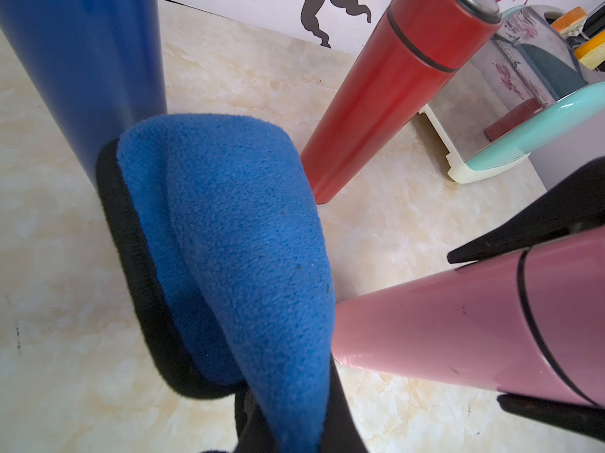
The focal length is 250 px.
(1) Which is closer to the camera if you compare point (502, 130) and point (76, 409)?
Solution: point (76, 409)
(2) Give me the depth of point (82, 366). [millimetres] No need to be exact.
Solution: 188 millimetres
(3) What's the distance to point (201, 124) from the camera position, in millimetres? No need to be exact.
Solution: 78 millimetres
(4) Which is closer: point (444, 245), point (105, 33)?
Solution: point (105, 33)
